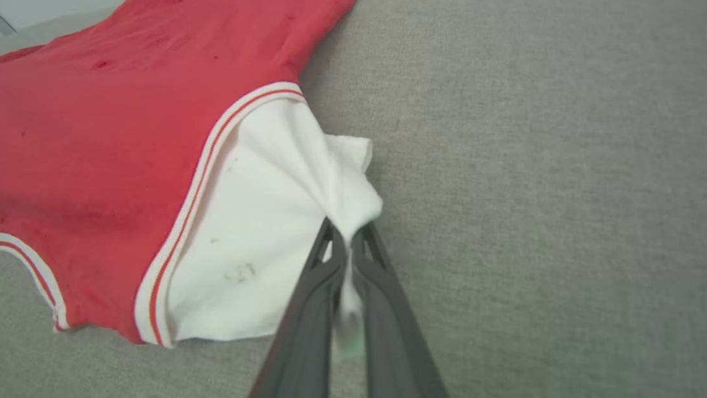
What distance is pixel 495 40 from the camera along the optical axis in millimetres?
227

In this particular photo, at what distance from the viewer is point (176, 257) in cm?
14.3

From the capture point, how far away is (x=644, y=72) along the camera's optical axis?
0.195m

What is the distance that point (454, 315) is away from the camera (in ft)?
0.455

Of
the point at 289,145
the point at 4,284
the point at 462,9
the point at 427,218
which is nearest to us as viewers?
the point at 289,145

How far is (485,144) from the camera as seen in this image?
0.587 feet

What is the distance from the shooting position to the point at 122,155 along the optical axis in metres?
0.198

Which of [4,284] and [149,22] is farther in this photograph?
[149,22]

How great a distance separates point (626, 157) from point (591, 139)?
1.9 cm

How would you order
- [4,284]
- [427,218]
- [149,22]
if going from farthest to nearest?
[149,22], [4,284], [427,218]

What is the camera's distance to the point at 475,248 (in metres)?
0.151

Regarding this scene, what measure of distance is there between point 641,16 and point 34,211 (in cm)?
45.7

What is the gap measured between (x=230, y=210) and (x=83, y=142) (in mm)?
148

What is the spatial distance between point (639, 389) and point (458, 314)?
7.1cm

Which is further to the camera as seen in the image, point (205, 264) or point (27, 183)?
point (27, 183)

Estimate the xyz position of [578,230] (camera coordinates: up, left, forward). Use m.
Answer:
(-0.015, -0.106, 0.148)

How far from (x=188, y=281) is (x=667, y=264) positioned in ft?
0.698

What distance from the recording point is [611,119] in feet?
0.584

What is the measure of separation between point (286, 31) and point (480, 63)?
15.5 cm

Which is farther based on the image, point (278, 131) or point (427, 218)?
point (427, 218)

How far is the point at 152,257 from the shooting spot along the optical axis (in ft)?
0.528

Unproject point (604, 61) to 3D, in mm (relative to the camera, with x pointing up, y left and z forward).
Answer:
(91, -165, 204)

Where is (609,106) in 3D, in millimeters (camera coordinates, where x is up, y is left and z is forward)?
(54, -151, 183)
